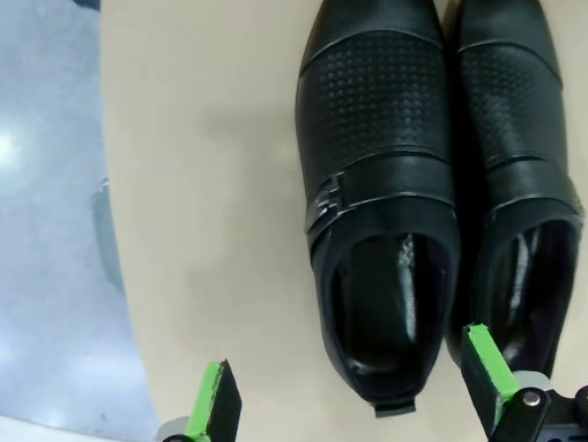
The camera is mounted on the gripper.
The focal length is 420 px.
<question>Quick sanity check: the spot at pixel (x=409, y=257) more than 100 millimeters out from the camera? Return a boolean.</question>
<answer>true</answer>
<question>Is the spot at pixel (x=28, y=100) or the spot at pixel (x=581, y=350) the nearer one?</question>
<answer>the spot at pixel (x=581, y=350)</answer>
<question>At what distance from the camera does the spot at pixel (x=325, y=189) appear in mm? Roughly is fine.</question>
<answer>213 millimeters</answer>
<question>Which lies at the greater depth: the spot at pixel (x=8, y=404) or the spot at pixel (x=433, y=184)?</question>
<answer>the spot at pixel (x=8, y=404)</answer>
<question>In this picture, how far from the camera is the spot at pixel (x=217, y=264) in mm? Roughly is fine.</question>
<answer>294 millimeters</answer>
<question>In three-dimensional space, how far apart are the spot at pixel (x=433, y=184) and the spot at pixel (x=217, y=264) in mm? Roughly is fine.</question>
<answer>167 millimeters</answer>
